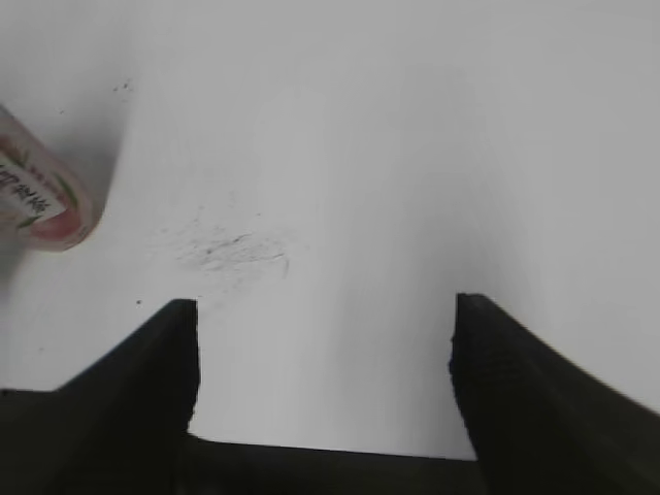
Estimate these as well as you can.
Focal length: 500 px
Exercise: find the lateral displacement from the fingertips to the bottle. left 184 millimetres
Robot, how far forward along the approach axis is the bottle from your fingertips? 223 millimetres
